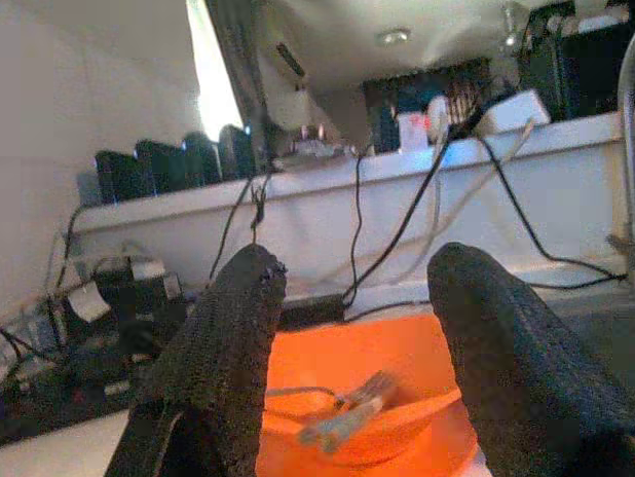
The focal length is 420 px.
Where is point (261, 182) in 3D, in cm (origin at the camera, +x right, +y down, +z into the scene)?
(-8.7, -8.7, 64.8)

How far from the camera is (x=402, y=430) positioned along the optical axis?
0.792 feet

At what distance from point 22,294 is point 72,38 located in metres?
0.536

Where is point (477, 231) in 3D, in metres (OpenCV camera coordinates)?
(0.235, -0.009, 0.607)

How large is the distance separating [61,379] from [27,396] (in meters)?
0.033

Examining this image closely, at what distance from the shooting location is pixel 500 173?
521 mm

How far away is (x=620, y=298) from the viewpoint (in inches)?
20.59

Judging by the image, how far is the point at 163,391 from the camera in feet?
0.202

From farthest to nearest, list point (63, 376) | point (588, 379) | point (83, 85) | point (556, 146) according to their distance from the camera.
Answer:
point (83, 85)
point (556, 146)
point (63, 376)
point (588, 379)

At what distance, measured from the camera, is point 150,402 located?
61 millimetres

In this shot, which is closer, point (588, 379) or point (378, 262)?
point (588, 379)

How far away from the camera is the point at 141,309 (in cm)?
62.2

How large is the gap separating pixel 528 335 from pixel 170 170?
78.8 centimetres

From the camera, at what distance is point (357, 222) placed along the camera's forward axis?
642mm

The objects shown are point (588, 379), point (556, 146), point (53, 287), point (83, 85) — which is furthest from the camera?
point (83, 85)

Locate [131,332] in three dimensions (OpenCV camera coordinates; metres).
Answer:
(-0.264, 0.134, 0.589)

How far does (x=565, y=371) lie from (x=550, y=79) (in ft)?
2.512

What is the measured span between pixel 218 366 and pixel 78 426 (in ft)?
1.509

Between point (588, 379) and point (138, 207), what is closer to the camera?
point (588, 379)

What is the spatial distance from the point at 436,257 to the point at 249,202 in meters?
0.581

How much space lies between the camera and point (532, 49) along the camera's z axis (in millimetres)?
785

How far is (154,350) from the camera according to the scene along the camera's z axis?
59.2cm
